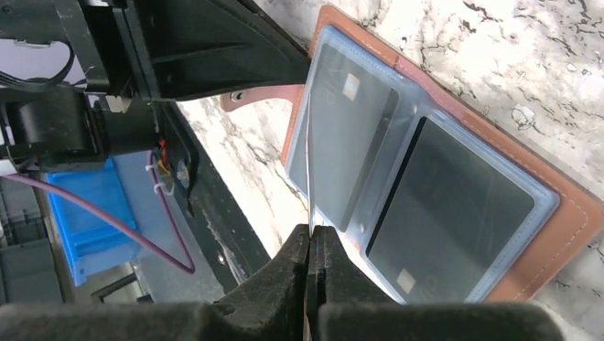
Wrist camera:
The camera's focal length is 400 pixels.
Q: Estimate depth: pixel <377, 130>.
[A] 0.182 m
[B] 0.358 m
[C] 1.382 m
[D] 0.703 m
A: A
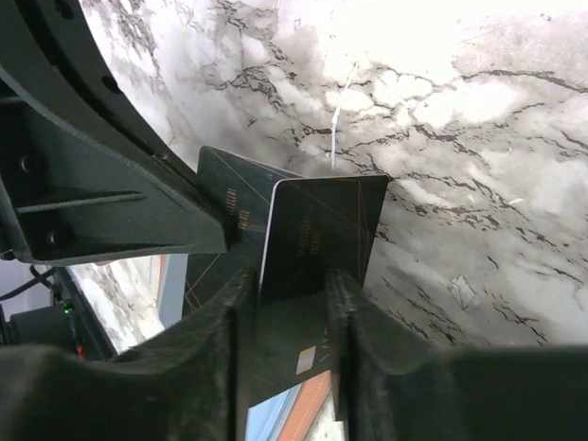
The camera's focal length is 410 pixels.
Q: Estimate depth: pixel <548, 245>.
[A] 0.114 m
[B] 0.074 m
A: A
